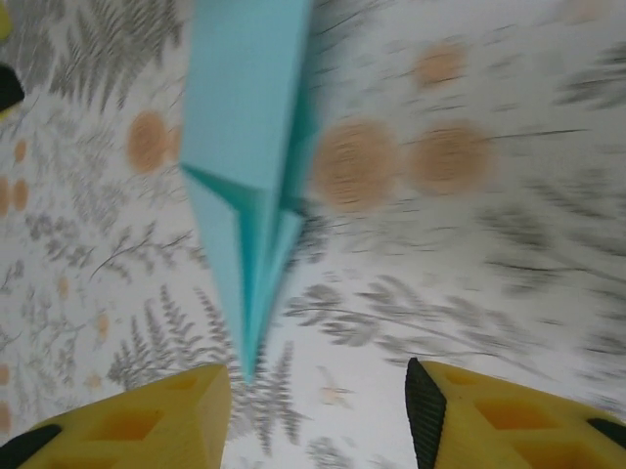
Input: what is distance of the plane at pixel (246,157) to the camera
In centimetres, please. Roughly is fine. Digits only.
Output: 18
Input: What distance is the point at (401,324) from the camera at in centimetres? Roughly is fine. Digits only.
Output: 16
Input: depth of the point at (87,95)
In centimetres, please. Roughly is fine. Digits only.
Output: 28
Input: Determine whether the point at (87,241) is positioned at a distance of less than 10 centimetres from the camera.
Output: nope
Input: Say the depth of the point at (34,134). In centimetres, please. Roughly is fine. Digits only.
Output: 32
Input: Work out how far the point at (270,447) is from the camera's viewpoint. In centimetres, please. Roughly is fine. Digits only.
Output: 19
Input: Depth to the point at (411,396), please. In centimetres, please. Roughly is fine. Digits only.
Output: 9
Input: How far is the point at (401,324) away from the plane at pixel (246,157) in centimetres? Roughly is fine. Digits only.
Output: 10
